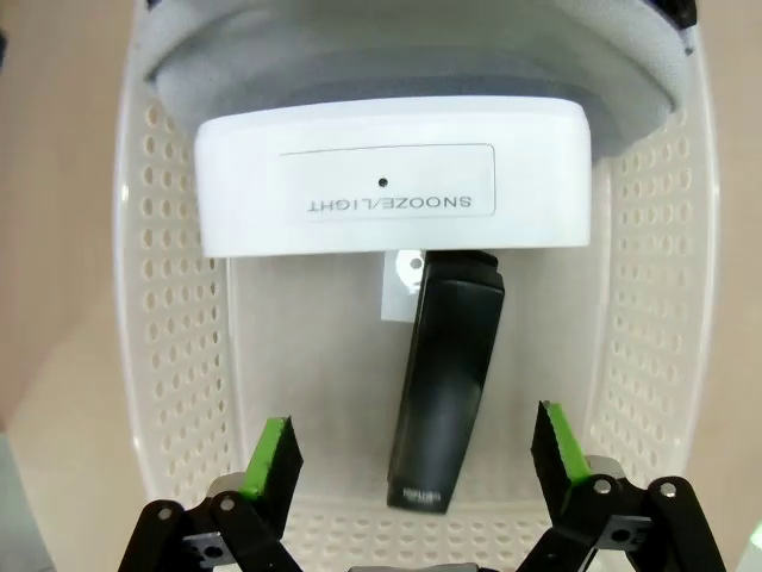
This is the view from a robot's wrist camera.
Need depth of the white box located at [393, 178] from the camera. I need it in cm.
12 cm
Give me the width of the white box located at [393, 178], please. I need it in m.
0.05 m
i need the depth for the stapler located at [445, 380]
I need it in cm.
16 cm
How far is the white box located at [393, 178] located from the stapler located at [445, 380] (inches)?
3 in
